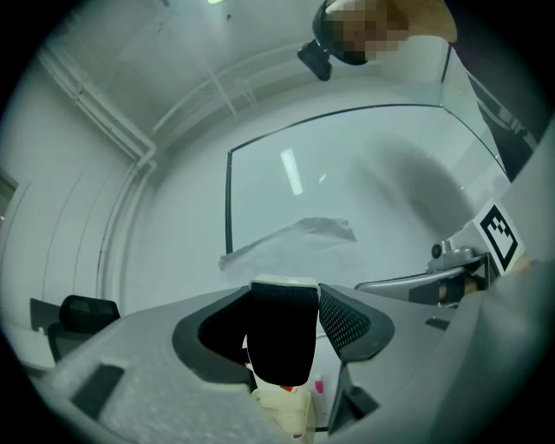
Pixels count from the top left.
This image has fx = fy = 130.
More than 9 cm between the camera and the surface at [394, 247]? Return JSON. -> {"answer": true}
camera to the surface at [368, 169] distance pls
[centimetres] A rough figure will do. Return JSON. -> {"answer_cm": 27}
camera to the surface at [193, 208] distance pls
[centimetres] A rough figure will do. Return JSON. -> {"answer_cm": 96}
Need depth of the surface at [200, 202] from the camera. [centimetres] A rough figure will do. Return JSON. -> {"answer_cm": 96}
